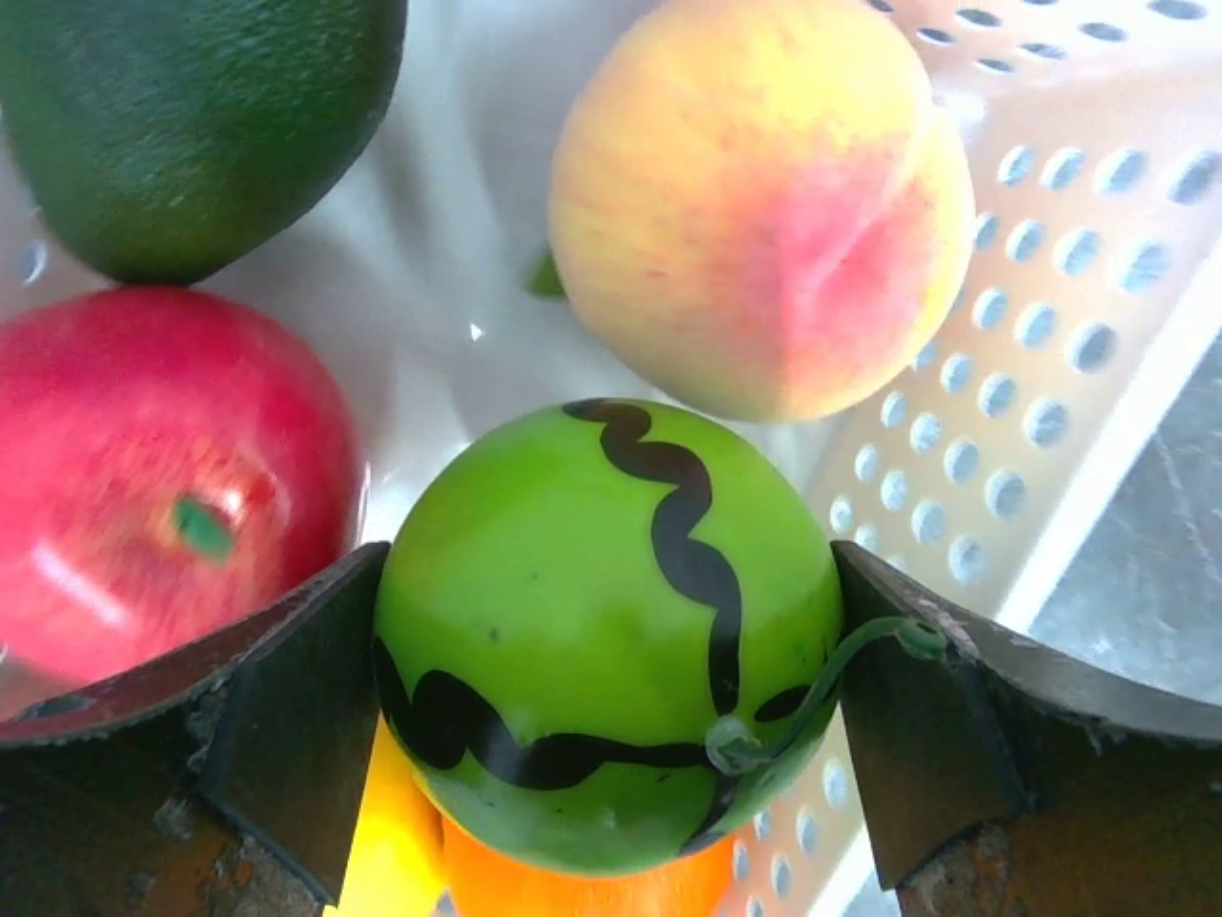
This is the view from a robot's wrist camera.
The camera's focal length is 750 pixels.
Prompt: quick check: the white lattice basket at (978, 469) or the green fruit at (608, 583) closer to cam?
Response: the green fruit

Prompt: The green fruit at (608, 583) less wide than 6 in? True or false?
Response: true

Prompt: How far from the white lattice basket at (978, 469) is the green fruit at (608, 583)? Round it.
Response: 9 cm

